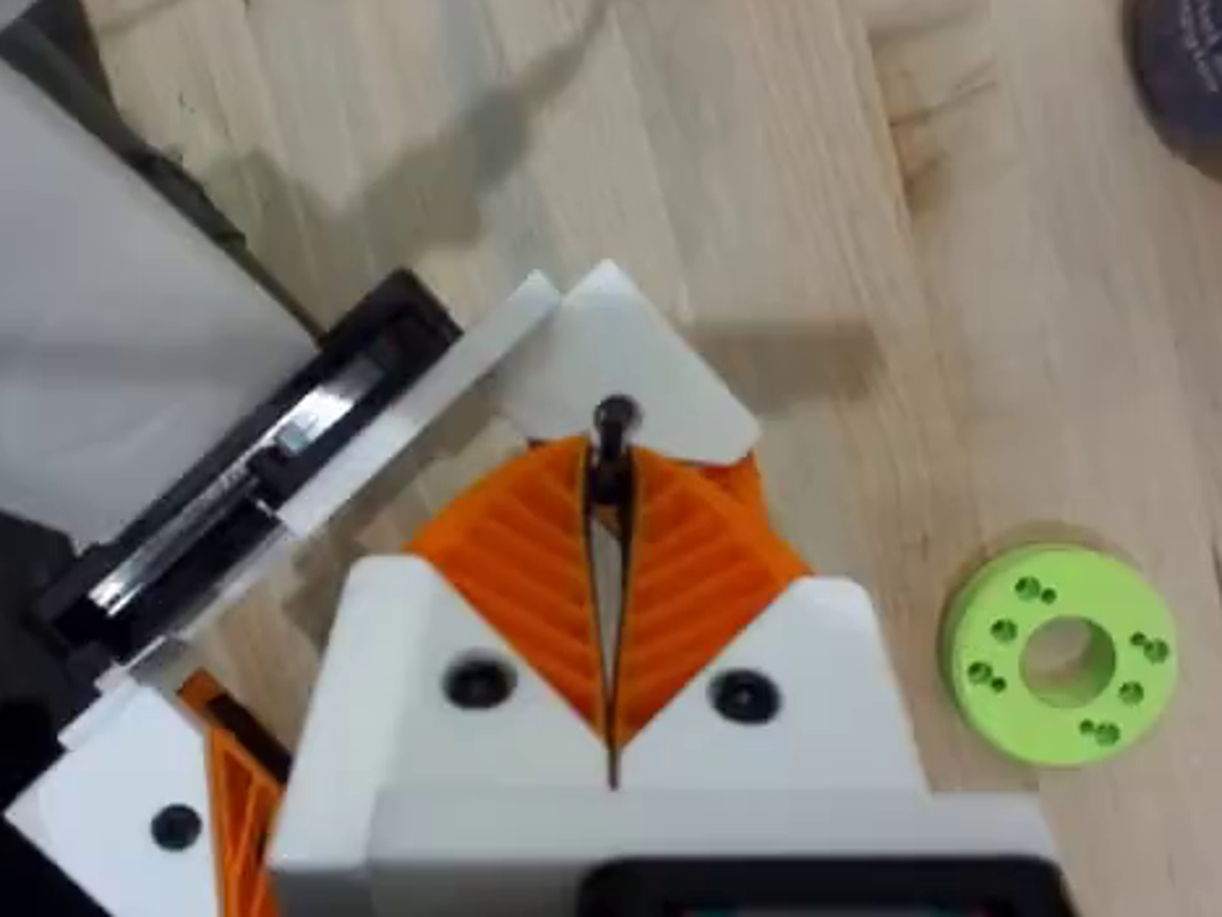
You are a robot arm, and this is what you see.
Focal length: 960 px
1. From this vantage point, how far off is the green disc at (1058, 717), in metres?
0.380
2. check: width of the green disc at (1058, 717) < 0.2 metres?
yes
